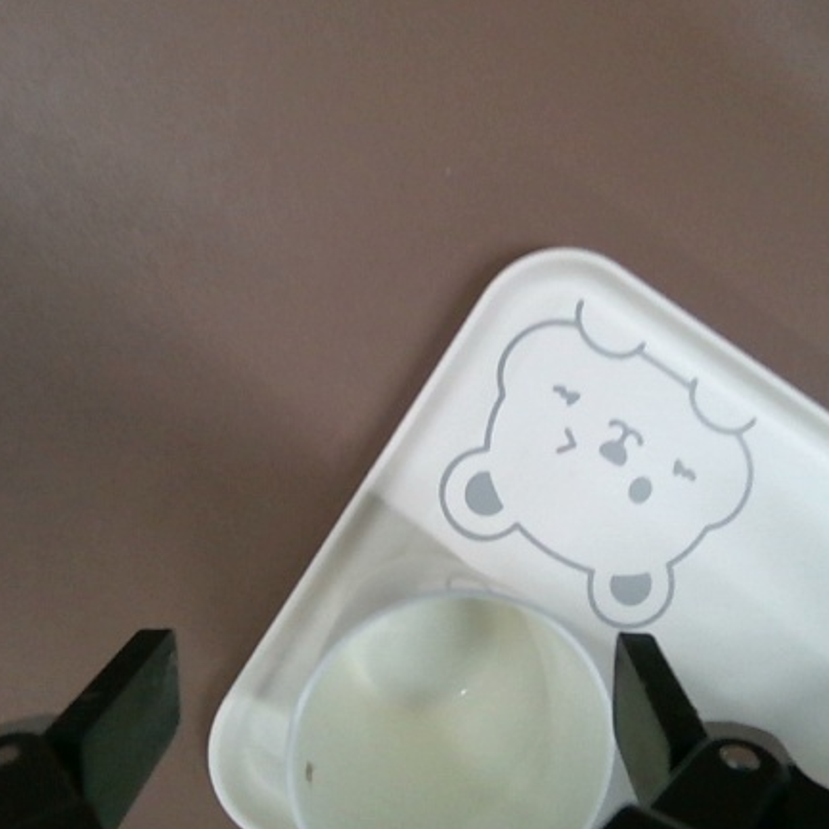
Question: Estimate the camera's range to the cup seen at 450,720. (in inches) Leave out the unit.
Answer: 9.4

Question: The tray seen at 592,450: still ahead of the fingertips after they advance 7 inches in the direction they face?
Answer: No.

Question: By how much, and which way, is the tray seen at 592,450 off to the side of the gripper? (in inches) Leave out the unit. Count right as positive.
Answer: 2.4

Question: Tell me the horizontal and vertical moves to align the end effector with the cup seen at 450,720. (in inches) Leave out the unit. Count right and down as positive.
Answer: (0.5, 2.0)

